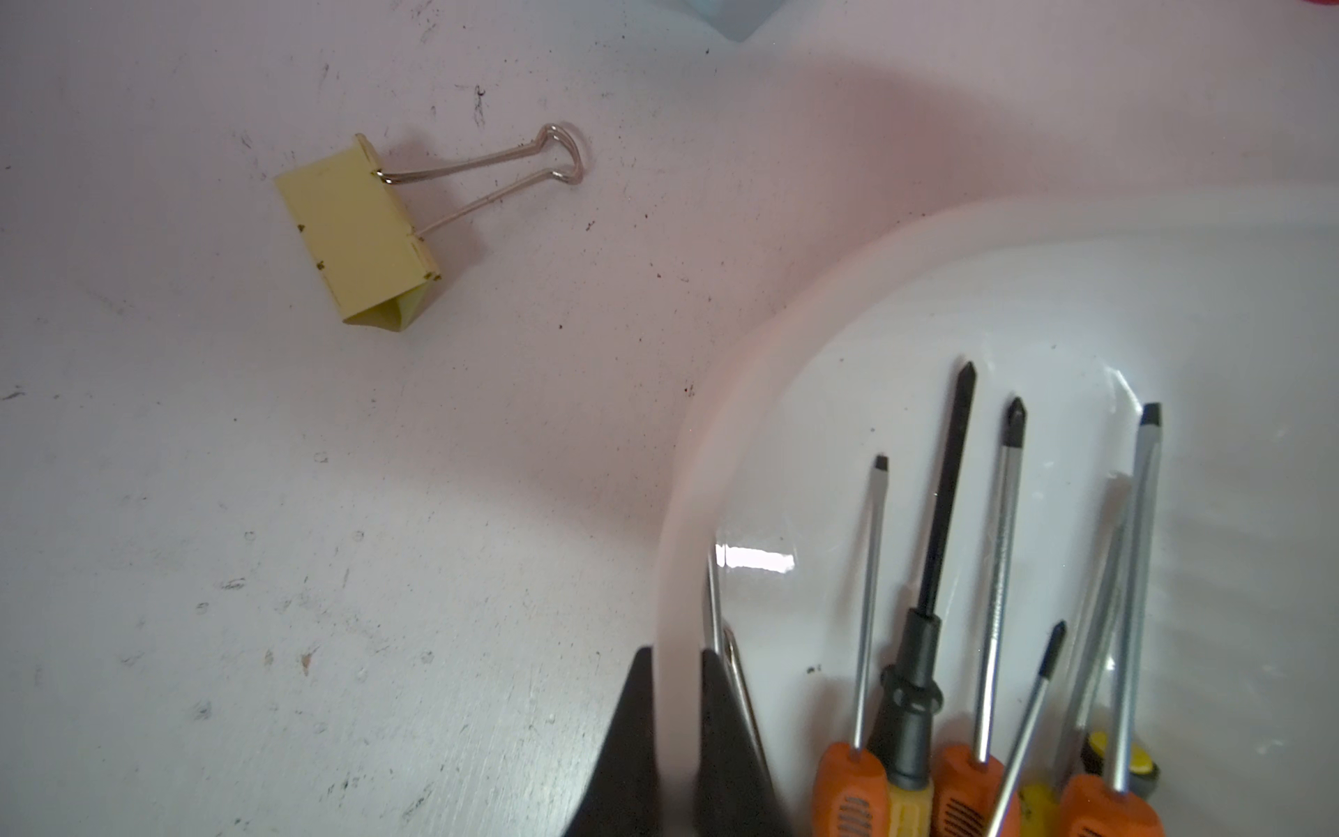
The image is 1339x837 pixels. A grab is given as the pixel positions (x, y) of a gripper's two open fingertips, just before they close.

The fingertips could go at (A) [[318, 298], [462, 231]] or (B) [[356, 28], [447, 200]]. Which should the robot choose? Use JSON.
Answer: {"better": "A", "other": "slips"}

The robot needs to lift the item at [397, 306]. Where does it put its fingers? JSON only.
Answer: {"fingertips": [[312, 287], [455, 213]]}

